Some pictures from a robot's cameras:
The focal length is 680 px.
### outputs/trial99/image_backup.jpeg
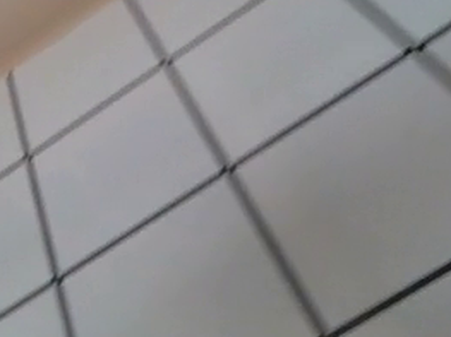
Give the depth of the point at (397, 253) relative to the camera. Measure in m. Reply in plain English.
It's about 0.260 metres away.
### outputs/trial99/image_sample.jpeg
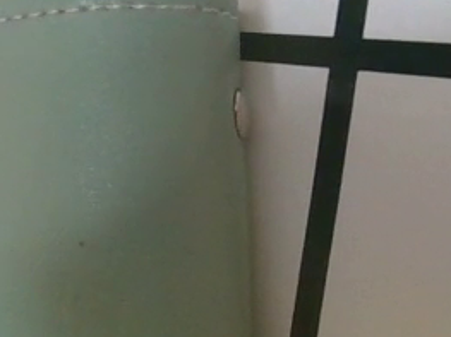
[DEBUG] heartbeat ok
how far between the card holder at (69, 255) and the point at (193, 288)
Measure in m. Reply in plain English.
Around 0.017 metres.
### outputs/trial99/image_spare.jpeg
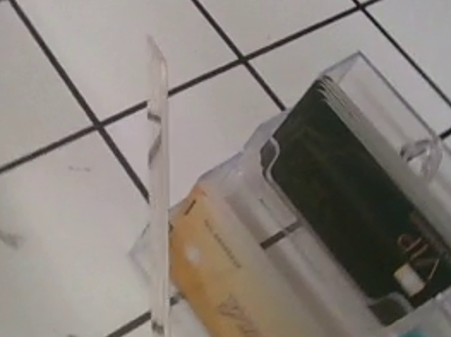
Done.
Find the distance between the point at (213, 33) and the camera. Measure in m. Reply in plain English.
About 0.408 metres.
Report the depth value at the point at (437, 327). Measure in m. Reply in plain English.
I'd estimate 0.267 metres.
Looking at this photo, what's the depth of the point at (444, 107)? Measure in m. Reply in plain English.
The depth is 0.427 metres.
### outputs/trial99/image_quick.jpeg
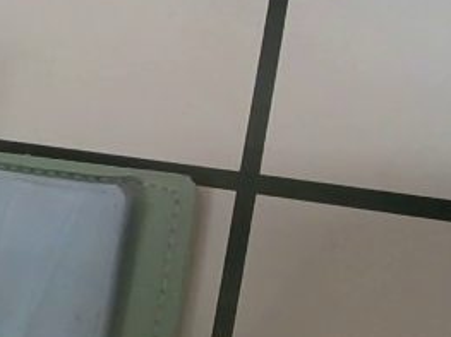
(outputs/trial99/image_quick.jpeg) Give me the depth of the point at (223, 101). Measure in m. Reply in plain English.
Maybe 0.140 metres.
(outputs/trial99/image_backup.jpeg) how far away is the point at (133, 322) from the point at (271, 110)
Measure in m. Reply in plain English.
The distance is about 0.121 metres.
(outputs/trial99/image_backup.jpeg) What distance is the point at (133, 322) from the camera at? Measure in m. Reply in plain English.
I'd estimate 0.293 metres.
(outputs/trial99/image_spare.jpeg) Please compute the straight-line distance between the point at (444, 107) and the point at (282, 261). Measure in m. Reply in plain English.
Around 0.192 metres.
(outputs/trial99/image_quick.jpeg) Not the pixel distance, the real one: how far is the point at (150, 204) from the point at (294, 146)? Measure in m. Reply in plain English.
Somewhere around 0.031 metres.
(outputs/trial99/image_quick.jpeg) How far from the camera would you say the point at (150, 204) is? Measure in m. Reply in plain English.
The point at (150, 204) sits about 0.138 metres away.
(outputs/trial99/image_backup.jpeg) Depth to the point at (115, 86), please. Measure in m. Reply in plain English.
0.402 metres or so.
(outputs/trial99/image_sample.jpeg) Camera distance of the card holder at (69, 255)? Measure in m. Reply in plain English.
It's 0.087 metres away.
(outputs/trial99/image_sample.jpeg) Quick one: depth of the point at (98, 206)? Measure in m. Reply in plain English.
Estimated at 0.085 metres.
